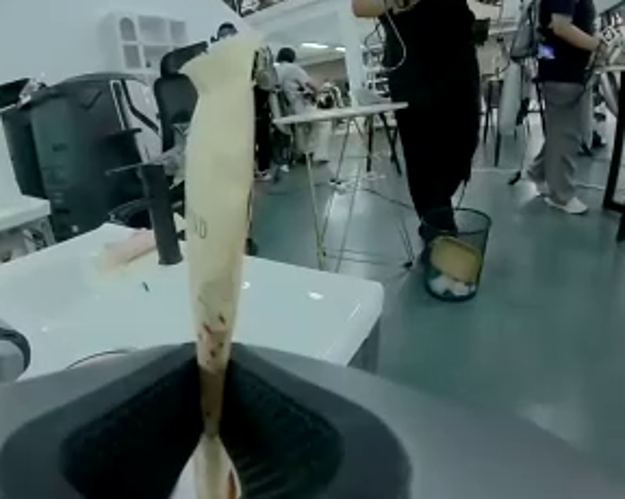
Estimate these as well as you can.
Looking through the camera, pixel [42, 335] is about 0.36 meters away.
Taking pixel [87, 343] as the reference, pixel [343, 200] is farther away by 1.98 meters.
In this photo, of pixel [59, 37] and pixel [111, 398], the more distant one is pixel [59, 37].
